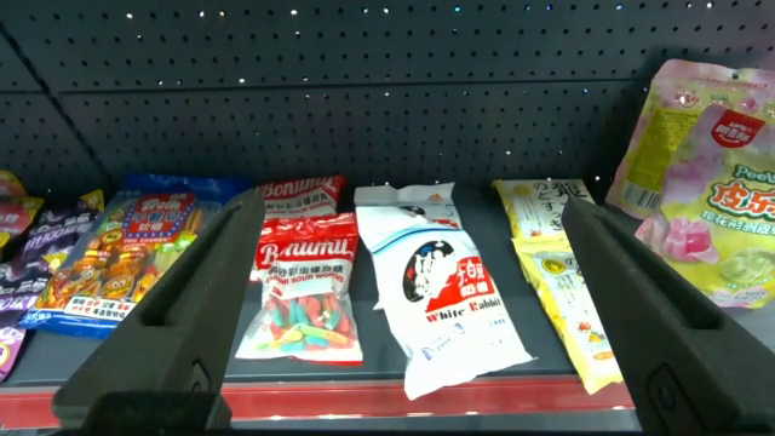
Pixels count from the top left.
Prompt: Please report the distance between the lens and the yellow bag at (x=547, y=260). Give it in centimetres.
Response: 47.6 centimetres

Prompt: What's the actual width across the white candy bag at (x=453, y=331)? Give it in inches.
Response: 4.6 inches

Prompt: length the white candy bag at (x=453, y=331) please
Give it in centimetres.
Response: 18.1 centimetres

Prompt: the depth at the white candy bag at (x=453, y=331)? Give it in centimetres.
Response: 39.2 centimetres

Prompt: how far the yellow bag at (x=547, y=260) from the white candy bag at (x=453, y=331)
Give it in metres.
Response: 0.166 metres

